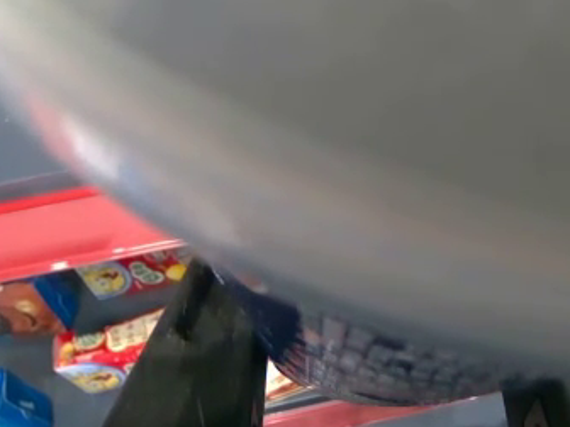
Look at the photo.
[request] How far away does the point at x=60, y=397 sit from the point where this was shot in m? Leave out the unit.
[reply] 0.641
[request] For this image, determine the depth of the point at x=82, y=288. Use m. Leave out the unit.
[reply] 0.617
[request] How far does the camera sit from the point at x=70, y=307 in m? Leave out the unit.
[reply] 0.607
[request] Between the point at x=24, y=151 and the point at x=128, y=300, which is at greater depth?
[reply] point at x=128, y=300
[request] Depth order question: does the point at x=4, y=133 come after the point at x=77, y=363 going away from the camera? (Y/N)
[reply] N
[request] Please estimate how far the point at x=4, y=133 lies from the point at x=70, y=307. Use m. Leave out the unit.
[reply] 0.356
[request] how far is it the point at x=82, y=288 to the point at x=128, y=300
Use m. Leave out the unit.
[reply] 0.052
